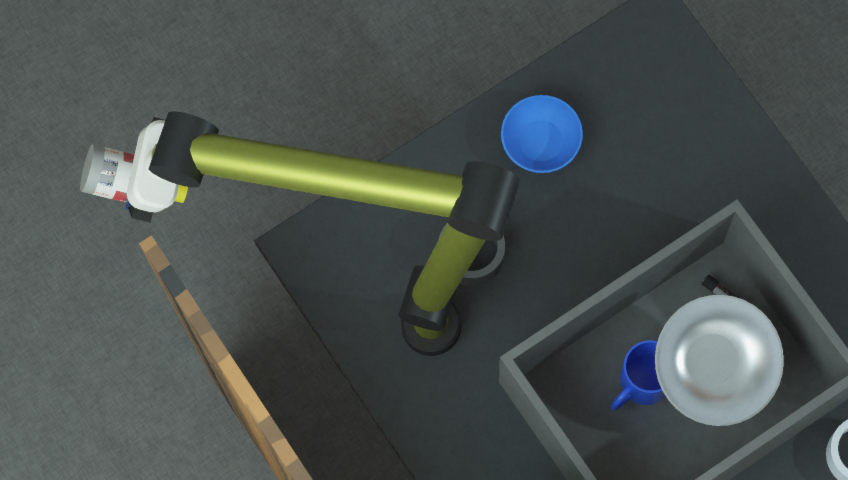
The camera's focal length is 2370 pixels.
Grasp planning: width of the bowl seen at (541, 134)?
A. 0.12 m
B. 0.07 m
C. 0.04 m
A
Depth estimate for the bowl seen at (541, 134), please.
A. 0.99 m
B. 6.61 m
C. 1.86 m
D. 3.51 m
D
